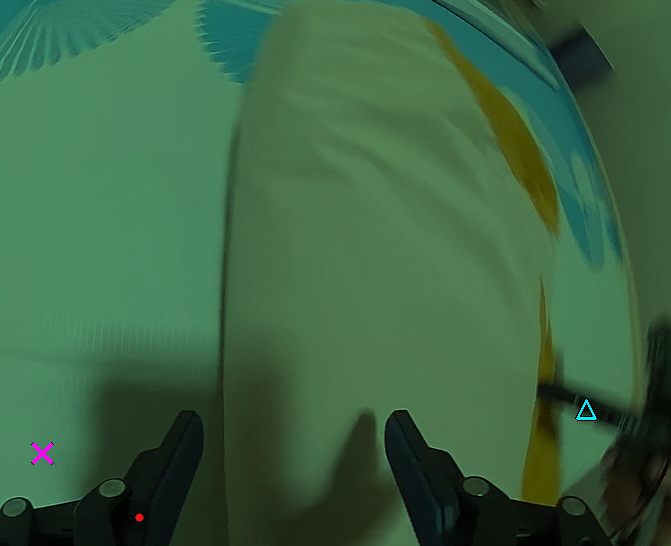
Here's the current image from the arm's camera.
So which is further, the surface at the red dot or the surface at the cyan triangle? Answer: the surface at the cyan triangle
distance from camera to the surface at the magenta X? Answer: 11.7 centimetres
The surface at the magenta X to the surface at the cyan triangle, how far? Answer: 38.4 centimetres
